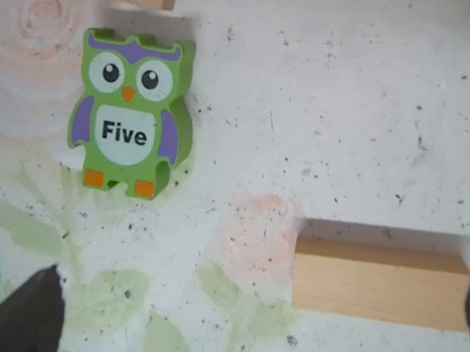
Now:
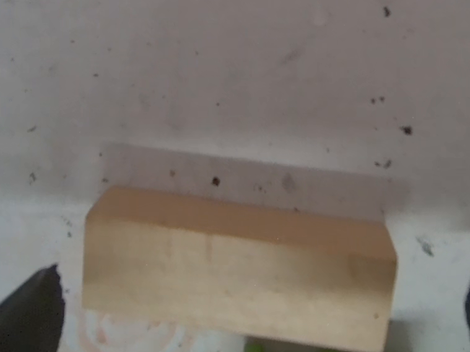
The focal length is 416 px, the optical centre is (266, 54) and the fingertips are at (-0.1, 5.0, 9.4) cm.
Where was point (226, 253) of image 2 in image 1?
out of view
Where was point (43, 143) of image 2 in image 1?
out of view
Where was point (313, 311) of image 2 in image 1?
out of view
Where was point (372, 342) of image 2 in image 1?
[156, 0]
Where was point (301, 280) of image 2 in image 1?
out of view
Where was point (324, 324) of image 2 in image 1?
out of view
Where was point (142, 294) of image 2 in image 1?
out of view
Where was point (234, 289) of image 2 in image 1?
out of view
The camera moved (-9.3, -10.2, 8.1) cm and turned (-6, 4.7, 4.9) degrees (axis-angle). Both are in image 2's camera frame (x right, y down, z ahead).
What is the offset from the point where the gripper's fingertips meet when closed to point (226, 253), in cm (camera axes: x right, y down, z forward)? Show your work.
Same point in image 1: out of view, so can't triangulate
Estimated depth ≈ 10.0 cm
Right of the camera ≈ -0.9 cm
Down from the camera ≈ 4.5 cm
Offset = (right, down, depth) - fingertips = (-0.9, 4.5, 10.0) - (-0.1, 5.0, 9.4) = (-0.8, -0.5, 0.6) cm
Between the fingers? maybe
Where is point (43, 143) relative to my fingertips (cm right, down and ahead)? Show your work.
Same point in image 1: out of view, so can't triangulate
Estimated depth ≈ 11.3 cm
Right of the camera = (x - centre x) * depth / focal length = (43 - 266) * 11.3 / 416 = -6.1 cm
Down from the camera = (y - centre y) * depth / focal length = (143 - 54) * 11.3 / 416 = 2.4 cm
Offset = (right, down, depth) - fingertips = (-6.1, 2.4, 11.3) - (-0.1, 5.0, 9.4) = (-6.0, -2.6, 1.9) cm
Between the fingers? no
